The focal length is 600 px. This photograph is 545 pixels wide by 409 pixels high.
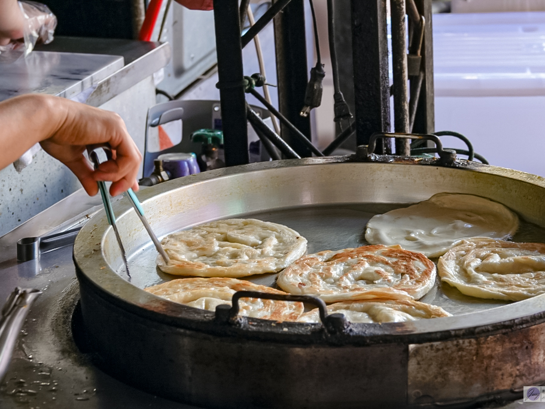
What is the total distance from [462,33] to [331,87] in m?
1.14

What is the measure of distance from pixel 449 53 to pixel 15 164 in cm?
291

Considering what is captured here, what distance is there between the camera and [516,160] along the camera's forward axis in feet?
12.7

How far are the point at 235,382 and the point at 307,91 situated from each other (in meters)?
1.28

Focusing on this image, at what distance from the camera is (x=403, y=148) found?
2216mm

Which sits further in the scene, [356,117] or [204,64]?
[204,64]

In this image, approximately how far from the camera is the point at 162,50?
3.54m

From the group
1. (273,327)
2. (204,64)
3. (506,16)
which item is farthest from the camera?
(204,64)

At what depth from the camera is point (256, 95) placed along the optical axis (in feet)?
7.21

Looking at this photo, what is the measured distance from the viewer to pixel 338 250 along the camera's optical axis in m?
1.76

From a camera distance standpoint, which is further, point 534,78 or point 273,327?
point 534,78

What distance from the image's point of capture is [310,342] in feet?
3.38

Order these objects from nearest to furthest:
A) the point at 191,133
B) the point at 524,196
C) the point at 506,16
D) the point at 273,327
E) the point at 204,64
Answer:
the point at 273,327, the point at 524,196, the point at 191,133, the point at 506,16, the point at 204,64

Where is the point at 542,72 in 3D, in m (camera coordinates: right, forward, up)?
(1.66, 3.65, 0.81)

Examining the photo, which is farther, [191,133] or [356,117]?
[191,133]

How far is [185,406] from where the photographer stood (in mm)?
1160

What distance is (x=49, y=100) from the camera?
1.26 meters

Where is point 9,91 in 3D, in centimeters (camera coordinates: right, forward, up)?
(-117, 270, 50)

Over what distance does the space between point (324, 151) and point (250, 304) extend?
106 centimetres

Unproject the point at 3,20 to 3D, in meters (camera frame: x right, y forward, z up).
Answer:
(-1.33, 3.00, 0.91)

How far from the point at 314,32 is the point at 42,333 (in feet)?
4.68

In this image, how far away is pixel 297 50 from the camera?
2.41 m

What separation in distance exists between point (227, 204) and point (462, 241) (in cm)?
77
